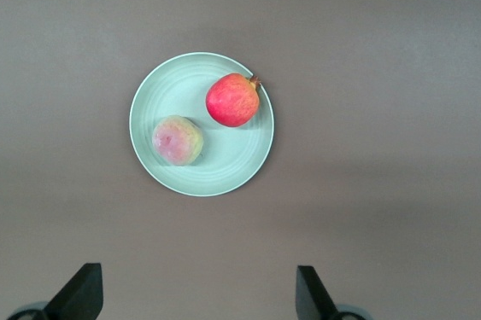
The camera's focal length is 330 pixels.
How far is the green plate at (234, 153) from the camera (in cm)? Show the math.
True span ≈ 22.8 cm
Edge pixels: (201, 52), (201, 195)
Span in the image = 195 - 52 = 143 px
Depth = focal length × true span / span in the image = 330 × 22.8 / 143 = 52.6 cm
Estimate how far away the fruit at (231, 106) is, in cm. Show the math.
True span ≈ 7.5 cm
Edge pixels: (231, 126), (233, 73)
Span in the image = √((233 - 231)² + (126 - 73)²) = 53 px
Depth = focal length × true span / span in the image = 330 × 7.5 / 53 = 46.7 cm
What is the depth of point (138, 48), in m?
0.523
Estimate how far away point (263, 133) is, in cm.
52.8
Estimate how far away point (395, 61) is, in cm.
51.1
